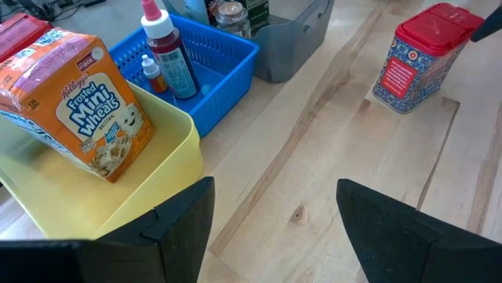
Is the end effector's horizontal position to the right of the blue basket near 223,59? -> Yep.
Direction check: does moving the blue basket near 223,59 to the orange cereal box near 86,110 mean going left or right in the image? -> Left.
If a person carried the blue basket near 223,59 to the orange cereal box near 86,110, would they be moving it farther from the camera or closer to the camera? -> Closer.
If the robot picked up the orange cereal box near 86,110 and carried it over to the blue basket near 223,59, would it move up or down in the image? -> Up.
